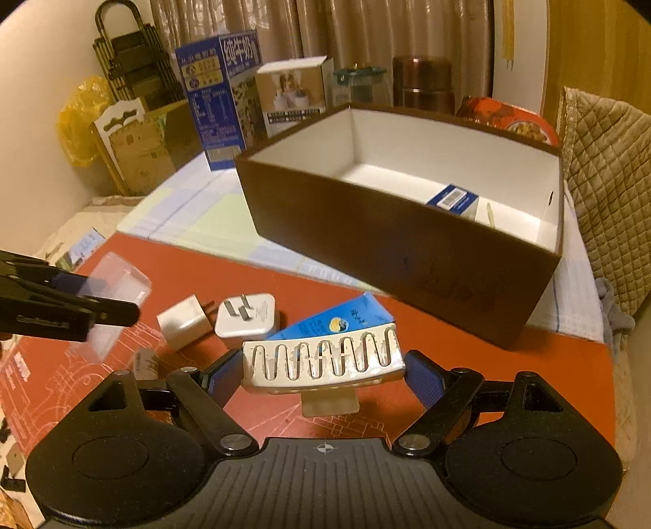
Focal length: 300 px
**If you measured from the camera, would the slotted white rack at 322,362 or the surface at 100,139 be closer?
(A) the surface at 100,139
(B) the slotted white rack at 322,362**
(B)

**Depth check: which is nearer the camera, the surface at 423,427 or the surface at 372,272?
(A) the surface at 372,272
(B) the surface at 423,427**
(B)

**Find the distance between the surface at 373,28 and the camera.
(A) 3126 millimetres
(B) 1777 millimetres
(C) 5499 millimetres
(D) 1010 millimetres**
(D)

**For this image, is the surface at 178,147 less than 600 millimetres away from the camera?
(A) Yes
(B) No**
(B)

